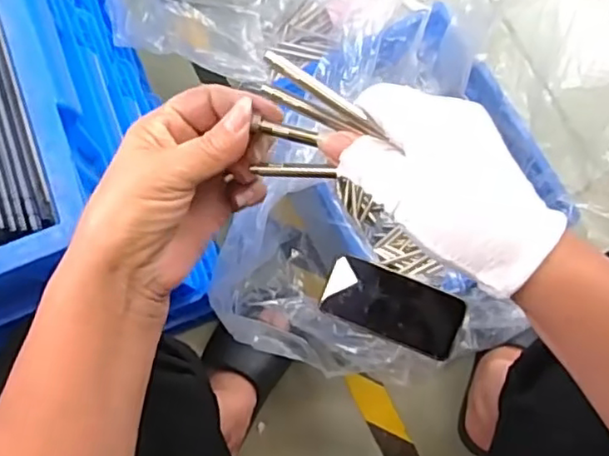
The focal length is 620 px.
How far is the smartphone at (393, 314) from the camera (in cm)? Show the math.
Edges: (327, 281), (457, 333)
Actual size across the line of sight: about 16.4 cm
Apparent size = sqrt((457 - 327)^2 + (333 - 281)^2) = 140 px
Depth = focal length * actual size / apparent size = 620 * 16.4 / 140 = 72.6 cm
